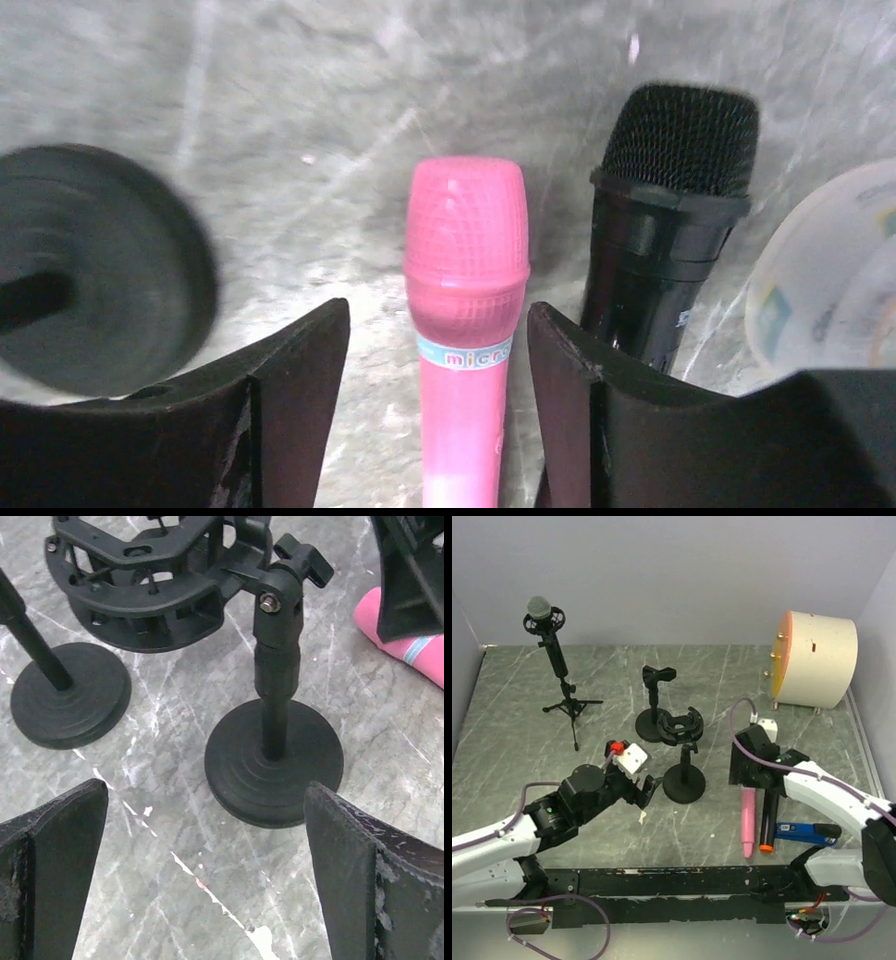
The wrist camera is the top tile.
left or right the black microphone @ [672, 201]	Right
claw tip to the pink microphone @ [465, 264] distance	2 cm
